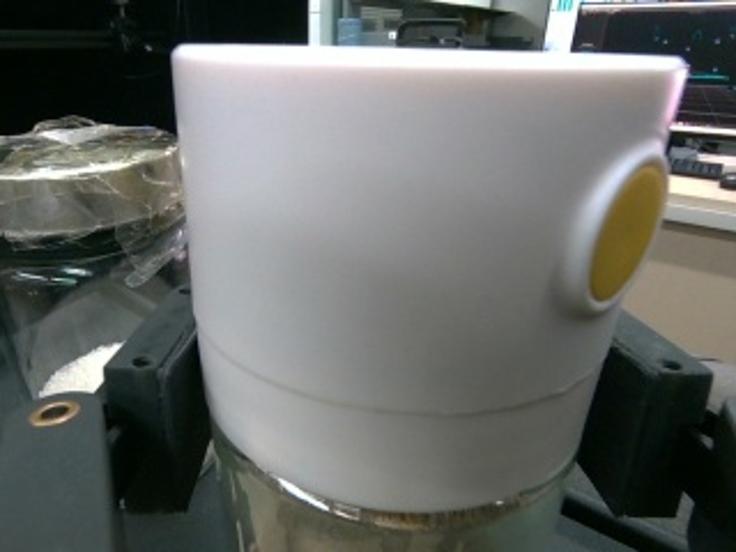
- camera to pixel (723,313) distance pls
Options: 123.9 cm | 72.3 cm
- 123.9 cm
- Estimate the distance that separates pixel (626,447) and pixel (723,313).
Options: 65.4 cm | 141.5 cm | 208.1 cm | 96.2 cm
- 141.5 cm
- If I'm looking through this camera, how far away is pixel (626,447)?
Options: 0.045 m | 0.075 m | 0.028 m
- 0.075 m
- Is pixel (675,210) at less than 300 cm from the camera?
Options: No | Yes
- Yes
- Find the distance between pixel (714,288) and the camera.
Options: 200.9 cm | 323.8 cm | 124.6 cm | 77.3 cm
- 124.6 cm
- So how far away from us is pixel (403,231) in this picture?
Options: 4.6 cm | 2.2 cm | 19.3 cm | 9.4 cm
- 4.6 cm
